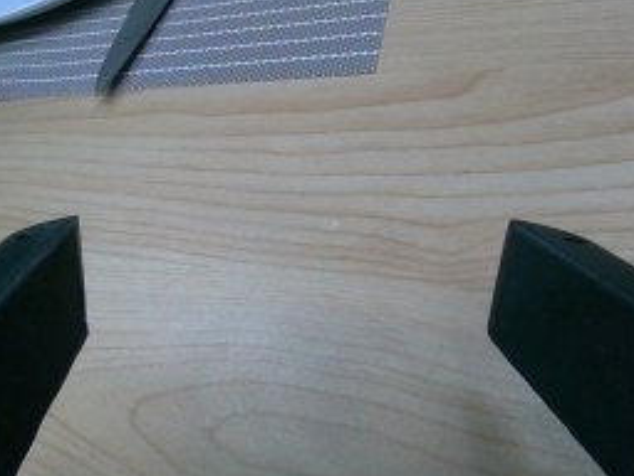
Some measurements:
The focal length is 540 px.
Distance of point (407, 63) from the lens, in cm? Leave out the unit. 19.2
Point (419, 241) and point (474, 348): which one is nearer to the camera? point (474, 348)
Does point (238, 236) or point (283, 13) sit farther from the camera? point (283, 13)
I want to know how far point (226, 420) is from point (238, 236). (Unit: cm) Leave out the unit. 5.4
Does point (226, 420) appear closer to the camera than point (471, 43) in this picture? yes
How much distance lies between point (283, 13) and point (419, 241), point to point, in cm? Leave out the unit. 13.6
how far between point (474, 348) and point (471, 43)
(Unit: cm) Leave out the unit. 11.5
